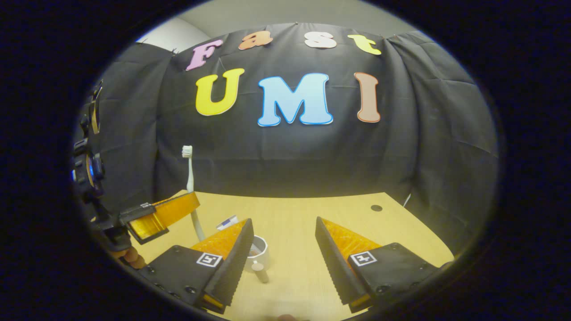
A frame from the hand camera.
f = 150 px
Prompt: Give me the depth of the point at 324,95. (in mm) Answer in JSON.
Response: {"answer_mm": 577}

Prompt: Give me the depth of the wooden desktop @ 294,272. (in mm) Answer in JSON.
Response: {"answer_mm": 236}

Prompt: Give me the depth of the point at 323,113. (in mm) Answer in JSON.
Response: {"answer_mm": 598}

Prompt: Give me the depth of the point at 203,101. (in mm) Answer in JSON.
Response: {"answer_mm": 639}

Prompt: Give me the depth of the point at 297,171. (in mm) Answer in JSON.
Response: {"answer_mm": 677}

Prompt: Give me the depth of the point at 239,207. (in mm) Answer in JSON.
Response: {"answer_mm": 527}

